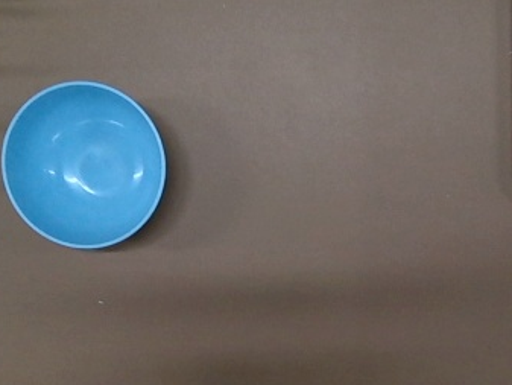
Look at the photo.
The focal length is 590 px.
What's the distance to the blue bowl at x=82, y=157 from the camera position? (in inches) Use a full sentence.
The range from the camera to the blue bowl at x=82, y=157 is 20.2 in.
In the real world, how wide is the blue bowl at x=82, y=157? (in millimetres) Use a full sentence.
To fit around the blue bowl at x=82, y=157, the fingers should spread 132 mm.
